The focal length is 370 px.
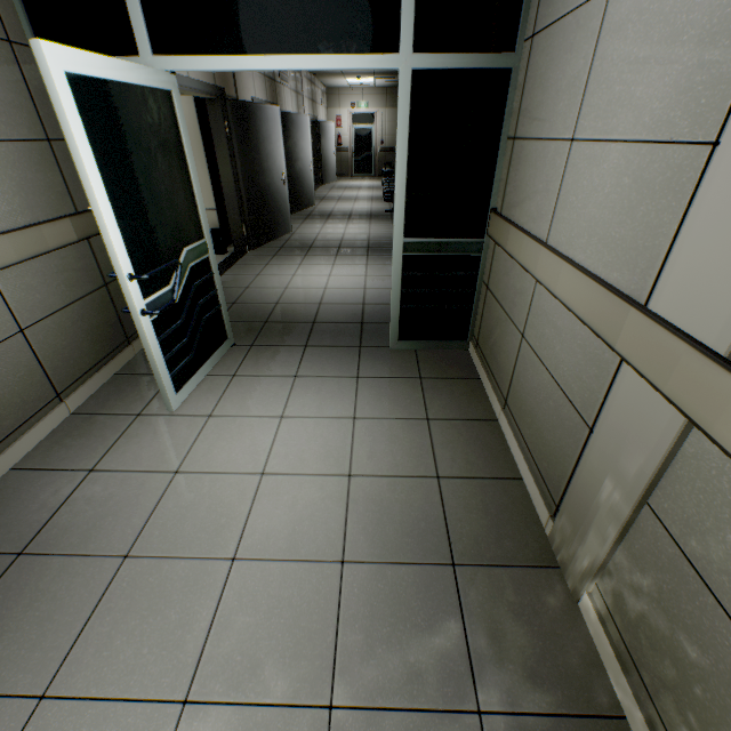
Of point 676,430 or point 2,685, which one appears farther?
point 2,685

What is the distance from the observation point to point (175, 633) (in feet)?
4.68

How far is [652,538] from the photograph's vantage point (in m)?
1.14

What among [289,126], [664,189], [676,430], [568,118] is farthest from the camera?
[289,126]

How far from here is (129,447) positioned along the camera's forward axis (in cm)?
228

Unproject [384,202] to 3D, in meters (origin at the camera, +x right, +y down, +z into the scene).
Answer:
(0.54, -4.65, 10.45)

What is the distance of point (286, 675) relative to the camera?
4.31 ft

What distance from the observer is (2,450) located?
6.93 feet

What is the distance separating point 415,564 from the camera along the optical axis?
165 cm

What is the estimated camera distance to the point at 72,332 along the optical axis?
259cm

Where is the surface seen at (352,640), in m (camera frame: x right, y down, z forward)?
(-0.05, 1.06, 1.41)

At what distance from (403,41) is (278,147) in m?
4.84

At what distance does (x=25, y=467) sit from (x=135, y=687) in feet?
5.09

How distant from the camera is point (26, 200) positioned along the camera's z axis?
2.24 meters

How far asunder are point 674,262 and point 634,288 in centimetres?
19

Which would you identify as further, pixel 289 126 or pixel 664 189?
pixel 289 126

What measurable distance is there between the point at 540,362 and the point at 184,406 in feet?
7.70

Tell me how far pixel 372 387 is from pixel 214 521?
1408 mm

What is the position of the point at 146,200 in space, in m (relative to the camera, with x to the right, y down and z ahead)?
(-1.31, -0.99, 2.19)

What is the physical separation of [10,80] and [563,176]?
3.12 meters

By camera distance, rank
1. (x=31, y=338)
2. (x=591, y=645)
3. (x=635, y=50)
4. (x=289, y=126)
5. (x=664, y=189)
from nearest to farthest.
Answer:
(x=664, y=189), (x=635, y=50), (x=591, y=645), (x=31, y=338), (x=289, y=126)

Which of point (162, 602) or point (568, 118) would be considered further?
point (568, 118)

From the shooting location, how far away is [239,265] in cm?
545
